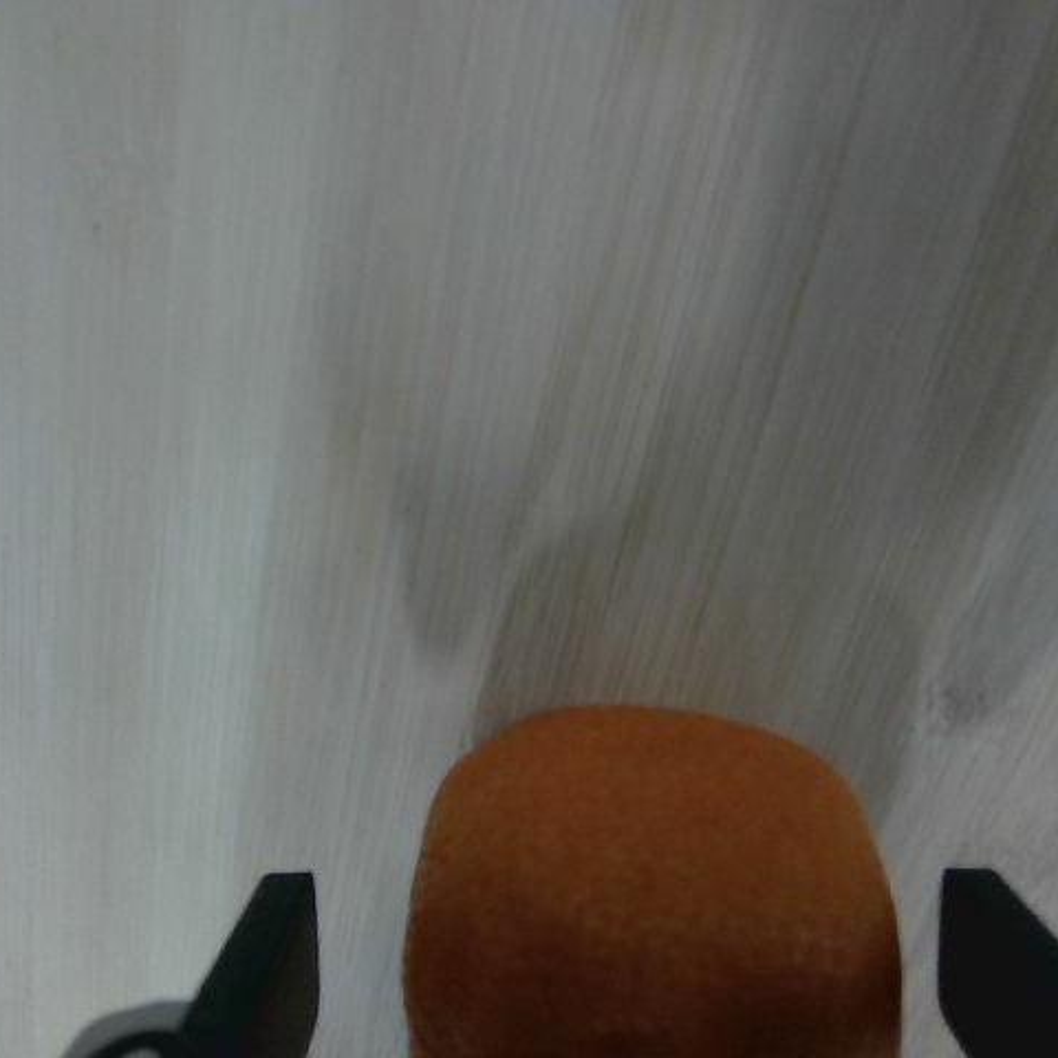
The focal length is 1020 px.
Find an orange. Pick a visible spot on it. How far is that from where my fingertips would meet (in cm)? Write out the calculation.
Where the fingertips would meet: at (618, 899), depth ≈ 16.0 cm
Orange: at (653, 882), depth ≈ 12.8 cm
Ahead = object depth − fingertip depth = 12.8 − 16.0 = -3.2 cm
Right of the fingertips ≈ 0.2 cm
Down from the fingertips ≈ -1.4 cm
Total distance = √(ahead² + right² + down²) = √((-3.2)² + 0.2² + (-1.4)²) = 3.5 cm
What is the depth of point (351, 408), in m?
0.155
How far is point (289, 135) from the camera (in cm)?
14.0
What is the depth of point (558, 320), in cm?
14.9
